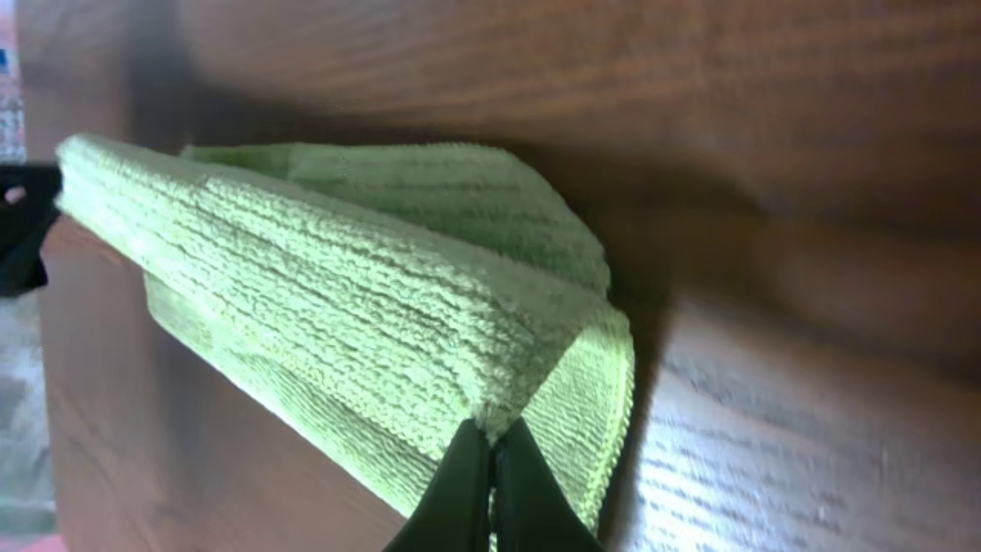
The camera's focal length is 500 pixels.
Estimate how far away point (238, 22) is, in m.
0.26
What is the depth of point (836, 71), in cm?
9.6
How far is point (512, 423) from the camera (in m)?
0.09
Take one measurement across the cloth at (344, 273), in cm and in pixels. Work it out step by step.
Actual size ≈ 12.9 cm
Endpoints: (331, 458), (354, 147)
Size in pixels = sqrt((354 - 331)^2 + (458 - 147)^2) = 312 px
